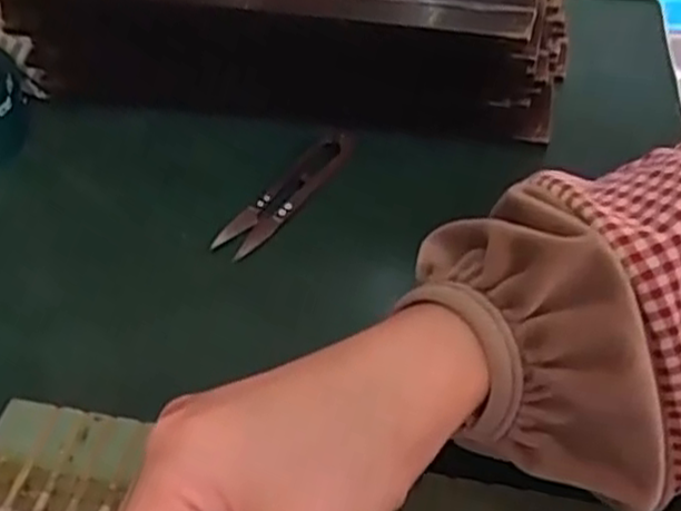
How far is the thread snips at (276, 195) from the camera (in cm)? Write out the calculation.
Edges: (214, 250), (343, 133)
True span ≈ 8.8 cm
Span in pixels = sqrt((343 - 214)^2 + (250 - 133)^2) = 174 px
Focal length ≈ 820 px
Depth = focal length * true span / span in pixels = 820 * 8.8 / 174 = 41.5 cm
